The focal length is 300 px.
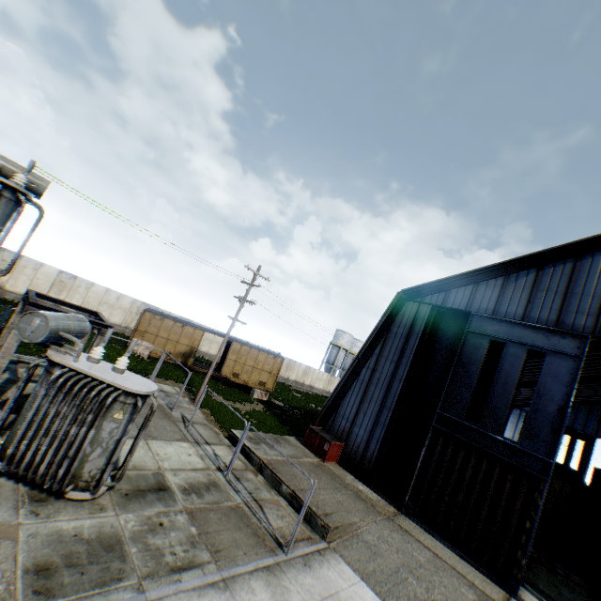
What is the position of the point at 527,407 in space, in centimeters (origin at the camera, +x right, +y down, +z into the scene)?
(3740, 1758, 4956)

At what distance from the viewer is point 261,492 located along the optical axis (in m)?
11.6

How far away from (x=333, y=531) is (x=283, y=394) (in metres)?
23.2

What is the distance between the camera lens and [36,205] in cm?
930

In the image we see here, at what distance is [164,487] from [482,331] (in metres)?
15.4

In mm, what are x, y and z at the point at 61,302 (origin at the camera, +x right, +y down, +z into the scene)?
(-9183, 90, 11547)

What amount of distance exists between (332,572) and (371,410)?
30.5 feet

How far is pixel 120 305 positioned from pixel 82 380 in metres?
23.4

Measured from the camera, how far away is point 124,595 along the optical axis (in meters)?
5.78

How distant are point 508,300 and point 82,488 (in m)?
18.4

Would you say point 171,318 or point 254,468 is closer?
point 254,468

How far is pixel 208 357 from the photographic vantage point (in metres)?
35.3

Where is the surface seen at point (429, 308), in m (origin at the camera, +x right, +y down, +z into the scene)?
(7.61, 0.47, 17.72)

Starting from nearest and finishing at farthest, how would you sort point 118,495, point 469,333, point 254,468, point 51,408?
point 51,408, point 118,495, point 254,468, point 469,333

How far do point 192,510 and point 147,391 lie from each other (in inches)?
158

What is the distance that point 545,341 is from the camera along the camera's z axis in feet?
44.5

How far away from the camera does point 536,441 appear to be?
12453 mm

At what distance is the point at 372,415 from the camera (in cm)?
1741

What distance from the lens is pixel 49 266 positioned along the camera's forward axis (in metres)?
24.2

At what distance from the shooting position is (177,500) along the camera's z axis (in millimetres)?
9125

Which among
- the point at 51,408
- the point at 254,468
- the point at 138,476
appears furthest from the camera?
the point at 254,468

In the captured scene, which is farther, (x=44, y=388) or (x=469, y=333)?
(x=469, y=333)

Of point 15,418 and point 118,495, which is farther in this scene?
point 15,418
